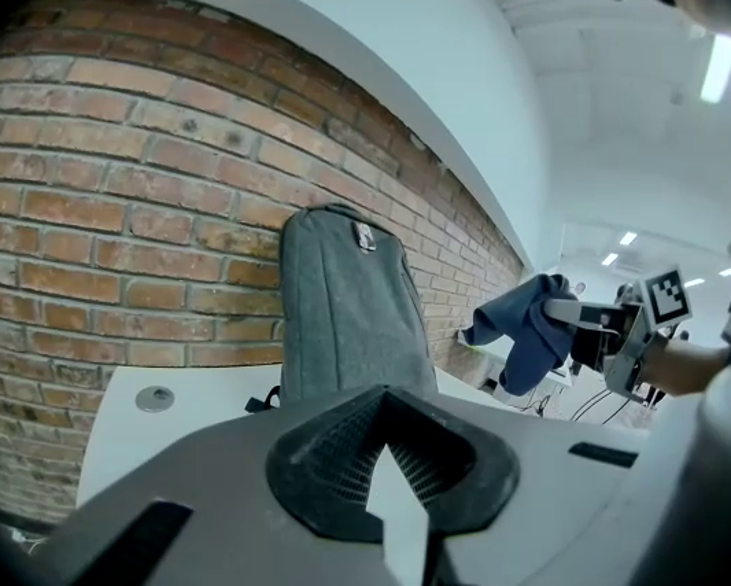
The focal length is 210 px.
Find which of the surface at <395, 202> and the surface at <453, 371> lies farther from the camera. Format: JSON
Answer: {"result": "surface at <453, 371>"}
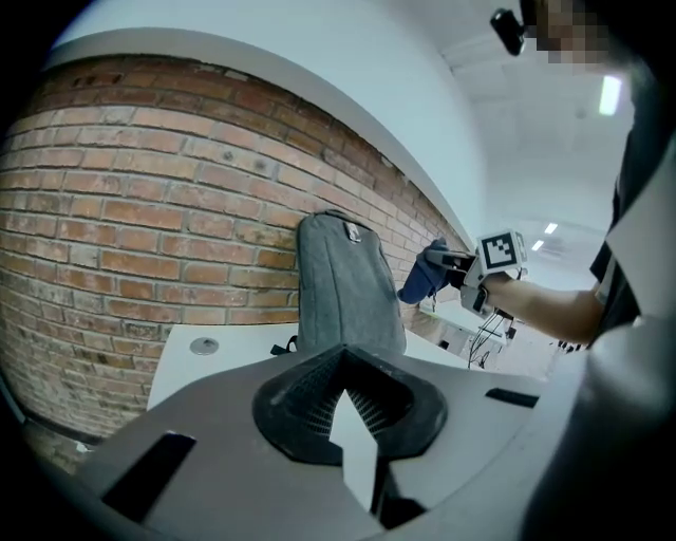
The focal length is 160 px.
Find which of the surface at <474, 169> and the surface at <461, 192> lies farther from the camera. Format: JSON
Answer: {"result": "surface at <474, 169>"}
